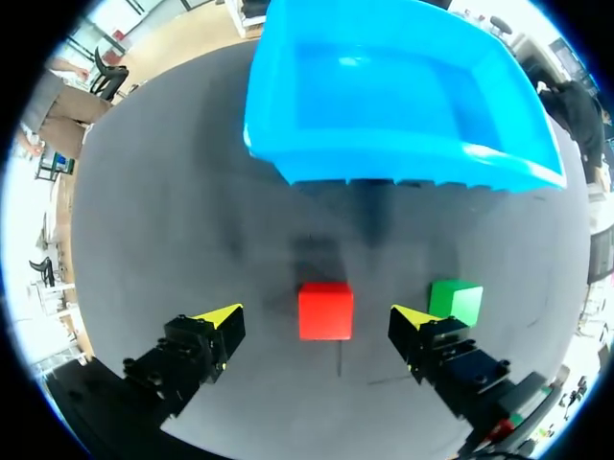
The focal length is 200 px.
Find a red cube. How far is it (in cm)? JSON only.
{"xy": [325, 310], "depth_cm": 10.4}
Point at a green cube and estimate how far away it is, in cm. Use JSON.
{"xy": [456, 299], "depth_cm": 10.0}
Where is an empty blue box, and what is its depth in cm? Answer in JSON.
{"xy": [384, 96], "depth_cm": 12.7}
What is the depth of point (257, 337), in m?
0.134
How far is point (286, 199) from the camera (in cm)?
13.4
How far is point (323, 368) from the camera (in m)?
0.131
